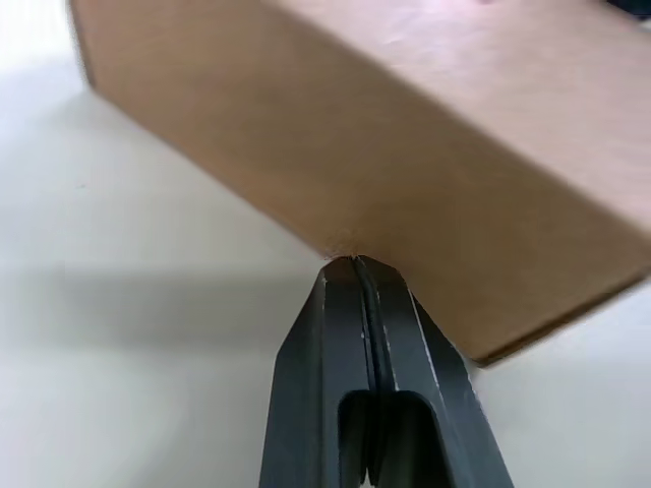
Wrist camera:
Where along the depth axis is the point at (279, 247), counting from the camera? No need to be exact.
112 mm

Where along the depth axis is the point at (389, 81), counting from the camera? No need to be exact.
66 mm

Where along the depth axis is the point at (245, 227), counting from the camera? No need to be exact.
113 mm

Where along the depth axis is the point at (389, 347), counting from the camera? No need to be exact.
62 mm

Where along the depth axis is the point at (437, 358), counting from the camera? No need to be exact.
63 mm

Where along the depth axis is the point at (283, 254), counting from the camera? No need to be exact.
111 mm

